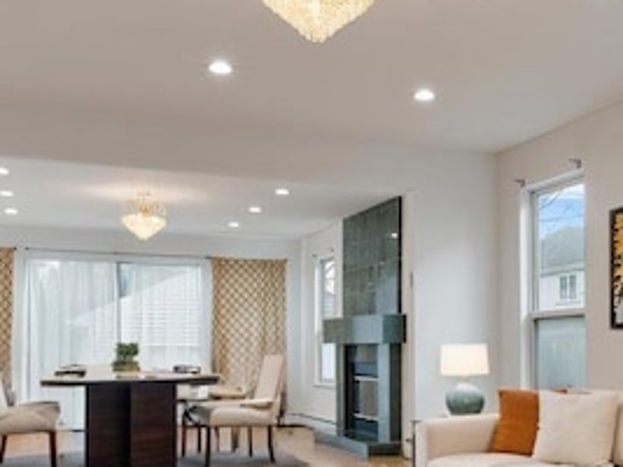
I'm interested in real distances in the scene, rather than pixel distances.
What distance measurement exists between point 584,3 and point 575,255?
2.55 m

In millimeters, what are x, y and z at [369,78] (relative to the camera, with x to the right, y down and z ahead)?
(379, -943, 5023)

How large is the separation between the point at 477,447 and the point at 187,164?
3.03 meters

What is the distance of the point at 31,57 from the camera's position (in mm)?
4850

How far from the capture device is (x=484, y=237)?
6.74 meters

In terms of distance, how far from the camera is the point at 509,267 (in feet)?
21.5

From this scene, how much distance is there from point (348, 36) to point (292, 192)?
11.3ft

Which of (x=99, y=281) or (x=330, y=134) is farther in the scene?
(x=99, y=281)

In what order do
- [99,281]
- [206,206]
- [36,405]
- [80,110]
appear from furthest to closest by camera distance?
[99,281] > [206,206] > [36,405] > [80,110]

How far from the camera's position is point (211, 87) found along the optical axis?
5322 mm

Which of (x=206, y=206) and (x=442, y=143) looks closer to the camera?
(x=442, y=143)

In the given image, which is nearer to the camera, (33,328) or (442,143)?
(442,143)

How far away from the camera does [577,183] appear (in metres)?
5.92

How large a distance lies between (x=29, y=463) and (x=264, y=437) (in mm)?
2823

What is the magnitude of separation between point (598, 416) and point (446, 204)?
124 inches

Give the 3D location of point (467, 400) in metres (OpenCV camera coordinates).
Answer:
(1.04, 1.11, 5.12)

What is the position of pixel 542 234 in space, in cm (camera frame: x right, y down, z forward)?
(190, 1, 637)

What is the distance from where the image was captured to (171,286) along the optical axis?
10.9 metres

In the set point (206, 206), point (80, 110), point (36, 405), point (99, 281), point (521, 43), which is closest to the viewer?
point (521, 43)

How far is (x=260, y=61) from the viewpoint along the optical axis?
15.8 ft

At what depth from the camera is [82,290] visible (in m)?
10.6

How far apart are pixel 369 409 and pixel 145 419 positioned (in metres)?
2.42

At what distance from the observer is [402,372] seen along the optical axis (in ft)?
23.2
